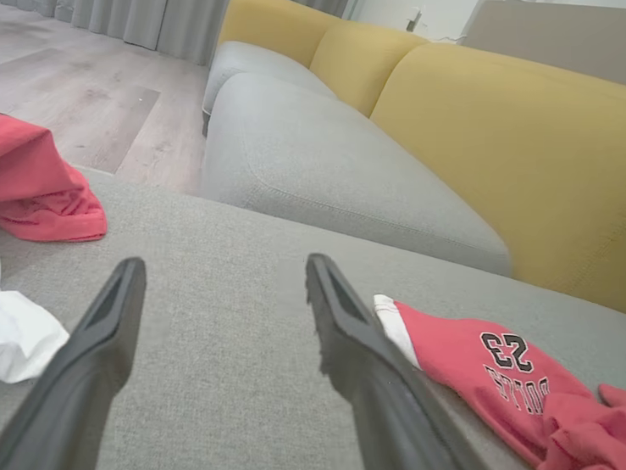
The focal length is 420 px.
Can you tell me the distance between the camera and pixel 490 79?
1.172m

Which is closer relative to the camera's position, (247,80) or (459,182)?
(459,182)

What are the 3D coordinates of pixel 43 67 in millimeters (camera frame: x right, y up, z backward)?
(-1326, 843, -1824)

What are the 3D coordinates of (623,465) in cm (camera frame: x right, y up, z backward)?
(16.2, -12.2, -24.7)

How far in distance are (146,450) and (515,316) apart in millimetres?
415

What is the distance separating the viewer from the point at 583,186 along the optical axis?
0.844 metres

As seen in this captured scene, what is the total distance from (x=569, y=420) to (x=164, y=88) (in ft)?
8.211

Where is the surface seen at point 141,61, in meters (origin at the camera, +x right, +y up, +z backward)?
(-1.193, 1.228, -2.727)

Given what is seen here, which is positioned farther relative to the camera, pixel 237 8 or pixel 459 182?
pixel 237 8

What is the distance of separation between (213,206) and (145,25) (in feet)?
11.420

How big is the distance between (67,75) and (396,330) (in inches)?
85.10

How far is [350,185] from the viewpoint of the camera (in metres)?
0.776

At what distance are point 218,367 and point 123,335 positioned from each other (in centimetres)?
18.4

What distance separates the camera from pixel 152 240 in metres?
0.334

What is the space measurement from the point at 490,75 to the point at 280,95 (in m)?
0.558

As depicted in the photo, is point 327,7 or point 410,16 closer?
point 410,16

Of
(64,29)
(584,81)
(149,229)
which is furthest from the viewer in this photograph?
(64,29)

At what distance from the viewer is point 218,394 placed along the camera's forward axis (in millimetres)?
234

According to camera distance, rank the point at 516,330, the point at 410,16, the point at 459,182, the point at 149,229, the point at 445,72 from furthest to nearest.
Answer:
the point at 410,16, the point at 445,72, the point at 459,182, the point at 516,330, the point at 149,229

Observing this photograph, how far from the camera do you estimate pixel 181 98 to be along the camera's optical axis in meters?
2.267

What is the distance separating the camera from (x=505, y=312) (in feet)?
1.586

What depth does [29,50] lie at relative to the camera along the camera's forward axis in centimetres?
198.8

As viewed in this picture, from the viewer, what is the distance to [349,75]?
2.011 meters
